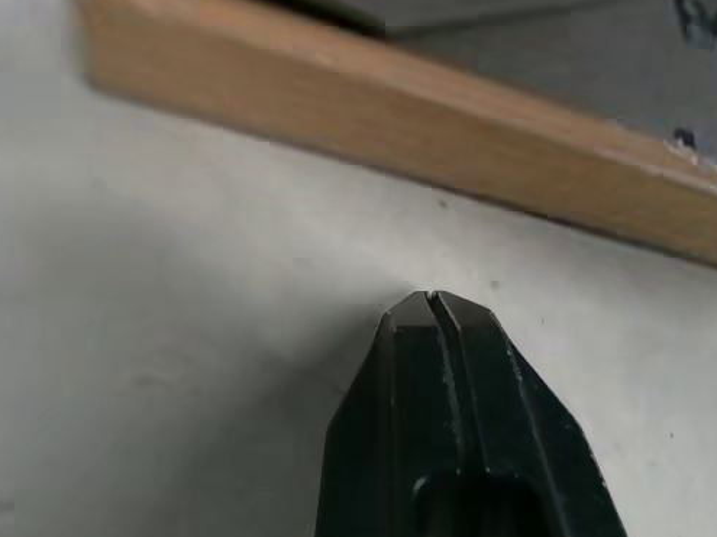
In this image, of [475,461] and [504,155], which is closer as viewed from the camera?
[475,461]

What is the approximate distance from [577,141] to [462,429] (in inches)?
2.48

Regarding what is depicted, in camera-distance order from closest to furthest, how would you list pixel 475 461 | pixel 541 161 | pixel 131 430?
pixel 475 461 → pixel 131 430 → pixel 541 161

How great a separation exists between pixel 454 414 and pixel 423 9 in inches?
2.77

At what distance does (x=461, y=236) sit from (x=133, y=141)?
6.1 centimetres

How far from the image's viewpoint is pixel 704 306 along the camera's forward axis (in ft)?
0.420

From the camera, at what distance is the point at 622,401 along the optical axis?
11.0cm

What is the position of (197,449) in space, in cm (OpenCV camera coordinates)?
(-2.3, 2.6, 8.3)

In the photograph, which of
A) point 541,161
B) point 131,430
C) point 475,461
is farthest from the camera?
point 541,161

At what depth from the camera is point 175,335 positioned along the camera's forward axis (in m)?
0.090

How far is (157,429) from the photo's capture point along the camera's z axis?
0.274ft

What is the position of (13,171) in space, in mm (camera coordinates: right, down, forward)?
(-53, -15, 91)

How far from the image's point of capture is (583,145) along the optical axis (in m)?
0.101

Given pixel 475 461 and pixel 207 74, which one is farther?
pixel 207 74

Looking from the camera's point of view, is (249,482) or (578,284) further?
(578,284)

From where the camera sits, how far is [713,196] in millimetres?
110

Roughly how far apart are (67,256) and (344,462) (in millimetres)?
55

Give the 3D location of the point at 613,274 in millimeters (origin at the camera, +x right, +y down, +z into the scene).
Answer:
(56, 1, 122)

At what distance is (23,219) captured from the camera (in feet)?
0.292

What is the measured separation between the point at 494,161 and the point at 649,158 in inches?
1.19

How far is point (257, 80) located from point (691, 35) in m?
0.116

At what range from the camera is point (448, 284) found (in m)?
0.105

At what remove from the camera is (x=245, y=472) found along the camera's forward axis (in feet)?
0.272
